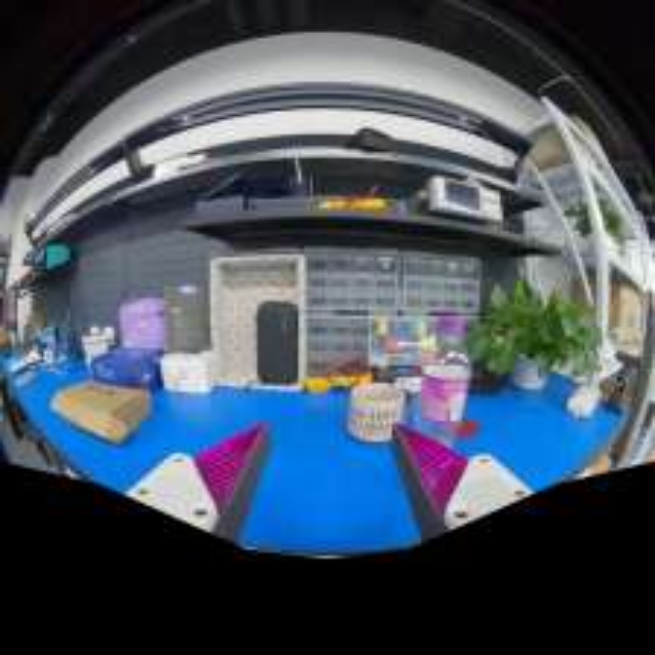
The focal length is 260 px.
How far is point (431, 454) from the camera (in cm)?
11.1
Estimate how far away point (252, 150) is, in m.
0.768
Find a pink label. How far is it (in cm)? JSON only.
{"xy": [443, 390], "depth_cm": 25.5}
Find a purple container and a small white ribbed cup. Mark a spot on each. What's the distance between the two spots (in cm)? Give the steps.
Purple container: at (144, 326), depth ≈ 63.1 cm
Small white ribbed cup: at (375, 410), depth ≈ 39.0 cm
Difference across the image ≈ 64.9 cm
Depth difference = 63.1 - 39.0 = 24.1 cm
Straight-line distance = √(difference across the image² + depth difference²) = √(64.9² + 24.1²) = 69.2 cm
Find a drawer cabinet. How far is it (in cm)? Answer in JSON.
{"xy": [352, 308], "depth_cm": 72.2}
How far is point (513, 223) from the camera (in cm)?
83.2
